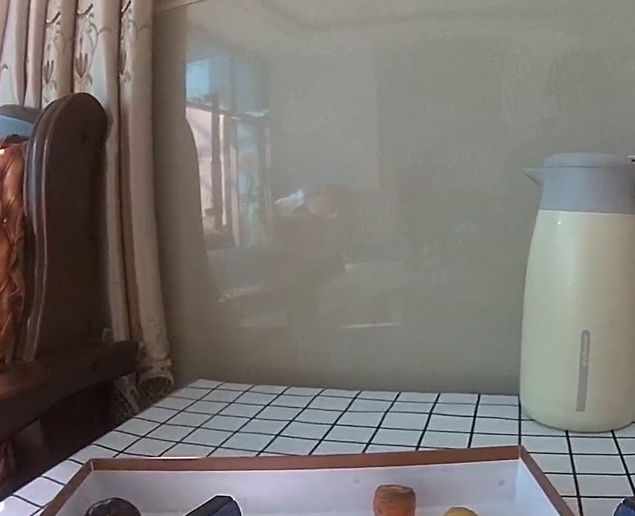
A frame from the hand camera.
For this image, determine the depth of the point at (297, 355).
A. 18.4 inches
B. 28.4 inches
B. 28.4 inches
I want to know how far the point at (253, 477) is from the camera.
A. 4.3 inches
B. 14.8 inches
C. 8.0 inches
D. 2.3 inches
B. 14.8 inches
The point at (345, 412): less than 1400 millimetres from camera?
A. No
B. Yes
B. Yes
